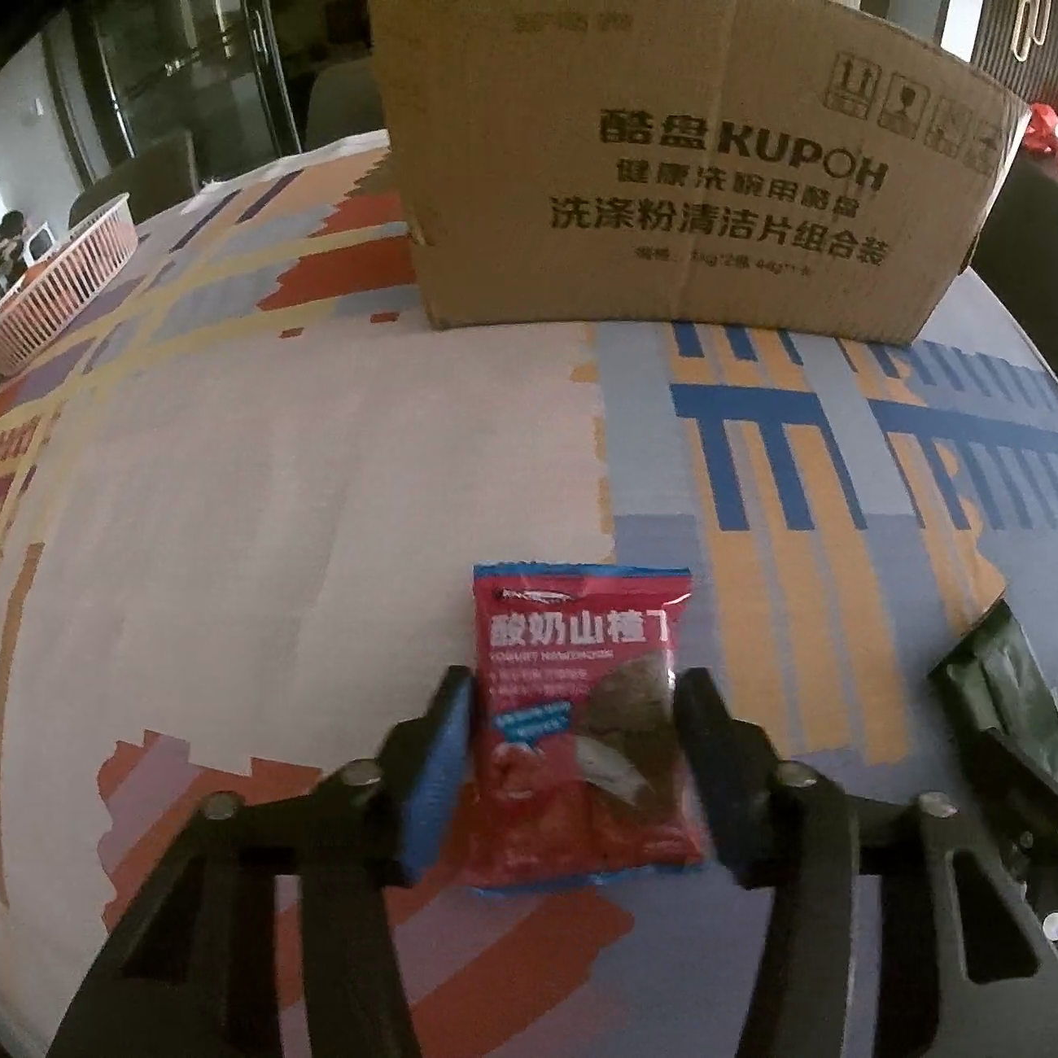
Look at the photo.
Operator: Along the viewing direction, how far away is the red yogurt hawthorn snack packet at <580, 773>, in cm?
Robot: 10.2 cm
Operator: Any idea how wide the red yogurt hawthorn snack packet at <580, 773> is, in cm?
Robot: 4.4 cm
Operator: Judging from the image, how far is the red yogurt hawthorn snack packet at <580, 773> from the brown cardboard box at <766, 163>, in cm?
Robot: 18.6 cm
